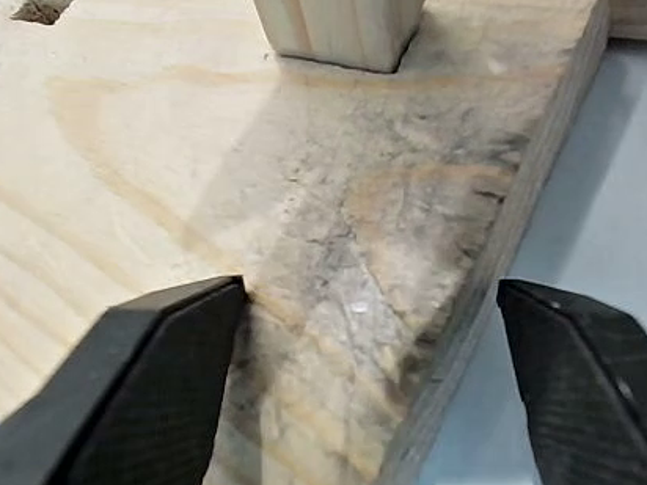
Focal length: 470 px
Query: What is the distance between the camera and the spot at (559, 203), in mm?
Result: 116
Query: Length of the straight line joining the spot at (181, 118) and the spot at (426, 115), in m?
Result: 0.065
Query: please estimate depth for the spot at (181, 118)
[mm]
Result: 129
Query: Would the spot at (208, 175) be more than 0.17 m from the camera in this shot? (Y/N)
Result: N
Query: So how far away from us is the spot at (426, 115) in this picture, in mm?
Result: 101
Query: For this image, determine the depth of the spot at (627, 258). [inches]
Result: 4.1
